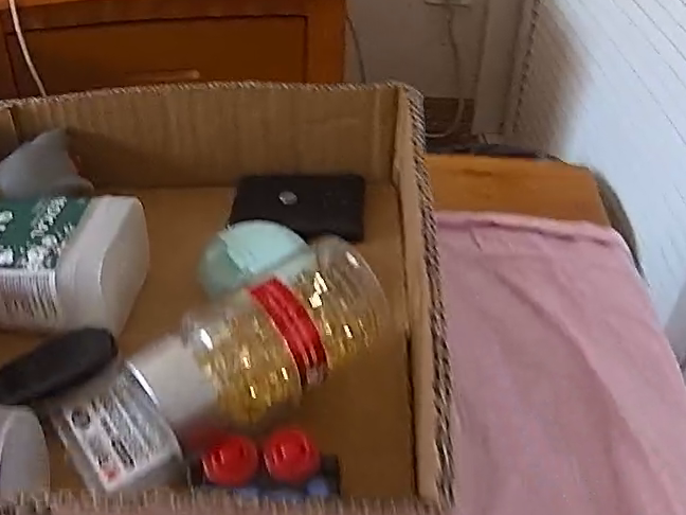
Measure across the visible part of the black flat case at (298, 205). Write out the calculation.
Real size ≈ 6.8 cm
Edge pixels: (232, 204), (365, 208)
Size in pixels = √((365 - 232)² + (208 - 204)²) = 133 px
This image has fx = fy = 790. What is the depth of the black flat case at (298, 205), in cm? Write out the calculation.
Distance = focal length · real size / size in pixels = 790 · 6.8 / 133 = 40.4 cm
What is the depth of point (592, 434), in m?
0.326
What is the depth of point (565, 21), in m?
1.054
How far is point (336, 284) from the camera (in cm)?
28.6
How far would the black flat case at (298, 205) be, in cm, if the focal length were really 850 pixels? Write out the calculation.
Distance = focal length · real size / size in pixels = 850 · 6.8 / 133 = 43.5 cm
